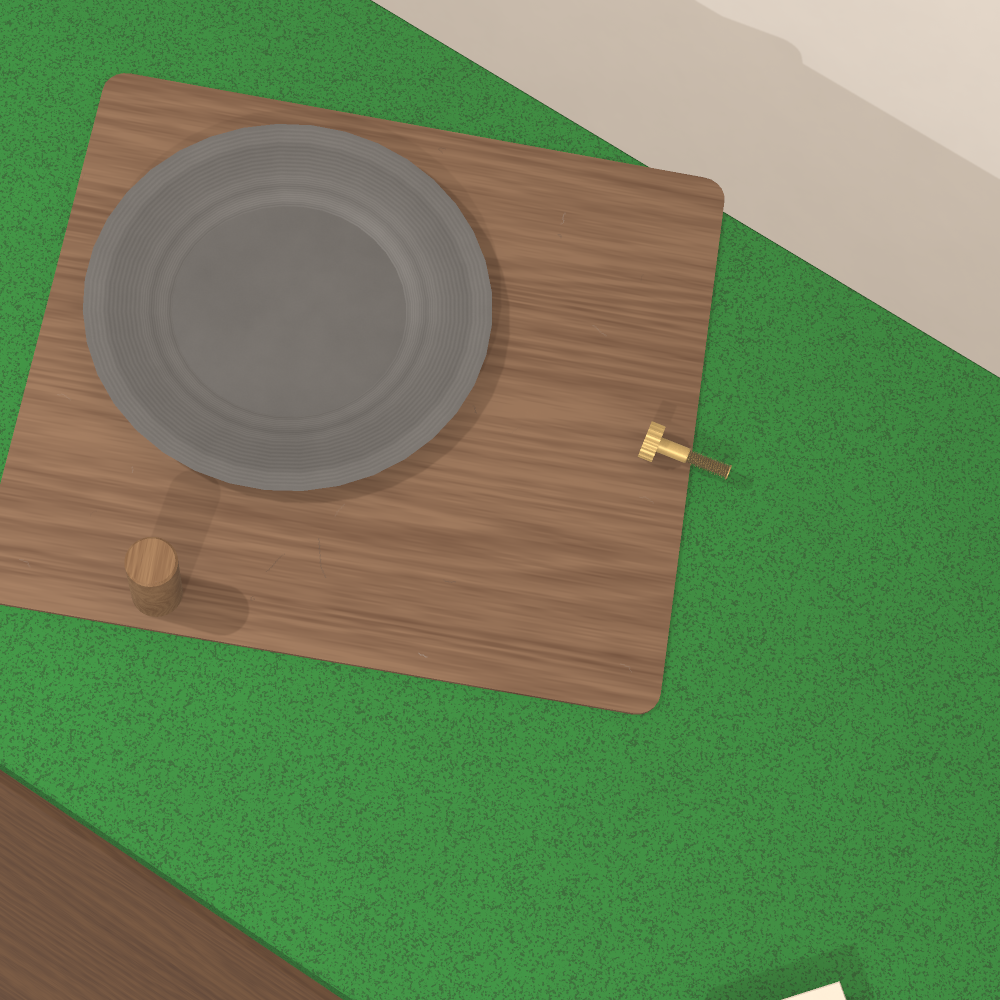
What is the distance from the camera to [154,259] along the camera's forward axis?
4.397ft

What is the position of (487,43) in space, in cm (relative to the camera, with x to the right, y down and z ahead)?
(-1.1, -41.0, 190.9)

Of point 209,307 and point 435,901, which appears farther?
point 209,307

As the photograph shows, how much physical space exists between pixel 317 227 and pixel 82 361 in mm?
173

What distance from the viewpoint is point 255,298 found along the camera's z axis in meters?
1.343

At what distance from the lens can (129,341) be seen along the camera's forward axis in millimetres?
1316

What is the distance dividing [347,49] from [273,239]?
0.155 metres

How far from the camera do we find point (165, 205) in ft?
4.434

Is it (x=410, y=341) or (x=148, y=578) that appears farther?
(x=410, y=341)

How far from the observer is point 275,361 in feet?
4.358

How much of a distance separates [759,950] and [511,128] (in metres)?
0.558

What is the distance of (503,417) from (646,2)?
21.21 inches

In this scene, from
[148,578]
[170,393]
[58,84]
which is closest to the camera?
[148,578]

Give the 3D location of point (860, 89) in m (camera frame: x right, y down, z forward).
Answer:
(0.281, -0.320, 1.658)

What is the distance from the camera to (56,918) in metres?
1.934

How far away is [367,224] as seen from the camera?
1.367 meters

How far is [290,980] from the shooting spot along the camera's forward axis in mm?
1933

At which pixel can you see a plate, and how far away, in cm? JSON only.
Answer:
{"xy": [287, 307], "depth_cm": 134.2}
